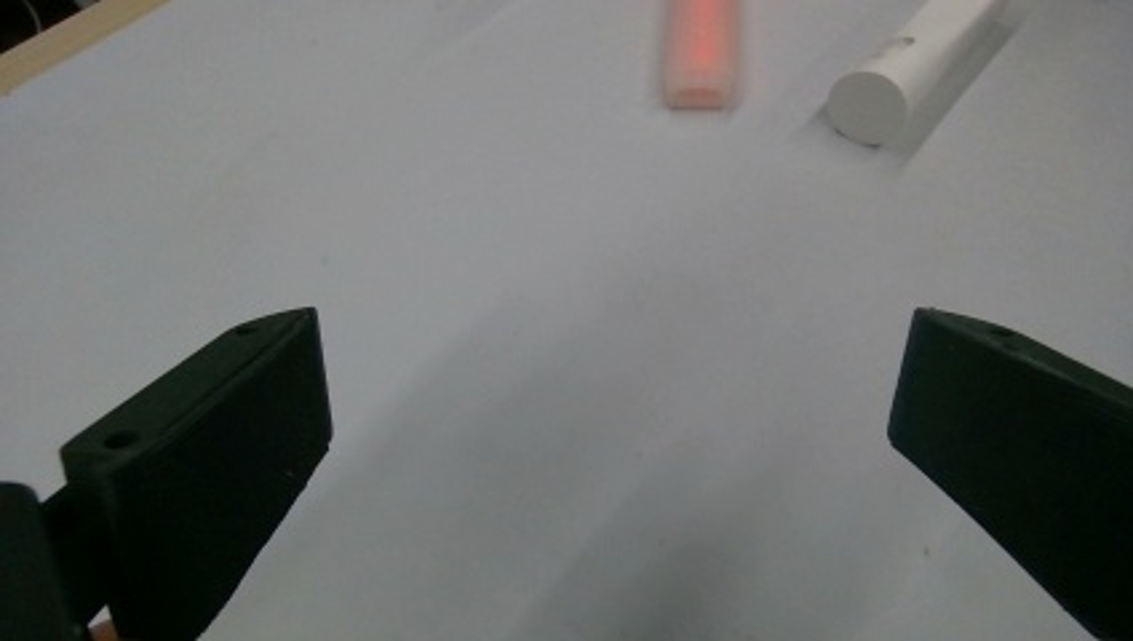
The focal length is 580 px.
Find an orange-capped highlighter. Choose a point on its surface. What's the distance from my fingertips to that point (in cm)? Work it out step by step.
Where the fingertips would meet: pixel (618, 331), depth ≈ 11.2 cm
Orange-capped highlighter: pixel (701, 46), depth ≈ 21.7 cm
Ahead = object depth − fingertip depth = 21.7 − 11.2 = 10.5 cm
Right of the fingertips ≈ 4.1 cm
Down from the fingertips ≈ -10.5 cm
Total distance = √(ahead² + right² + down²) = √(10.5² + 4.1² + (-10.5)²) = 15.4 cm
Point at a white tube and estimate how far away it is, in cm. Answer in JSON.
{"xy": [880, 92], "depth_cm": 19.1}
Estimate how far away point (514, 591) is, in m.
0.15
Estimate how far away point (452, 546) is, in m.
0.15
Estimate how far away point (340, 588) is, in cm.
15.3
